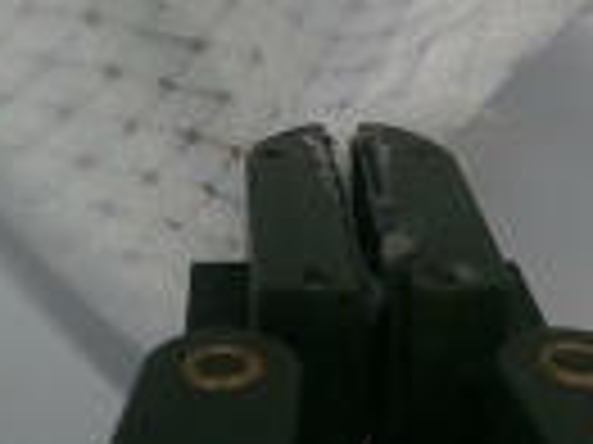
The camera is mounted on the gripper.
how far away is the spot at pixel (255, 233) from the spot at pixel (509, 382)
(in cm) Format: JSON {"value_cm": 2.7}
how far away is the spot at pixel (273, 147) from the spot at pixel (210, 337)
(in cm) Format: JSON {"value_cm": 3.5}
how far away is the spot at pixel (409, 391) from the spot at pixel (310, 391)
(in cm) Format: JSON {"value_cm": 0.8}
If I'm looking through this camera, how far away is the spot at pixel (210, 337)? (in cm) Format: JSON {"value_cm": 7.6}
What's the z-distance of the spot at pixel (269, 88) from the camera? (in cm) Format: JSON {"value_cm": 13.3}
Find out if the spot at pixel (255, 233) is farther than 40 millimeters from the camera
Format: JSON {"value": true}
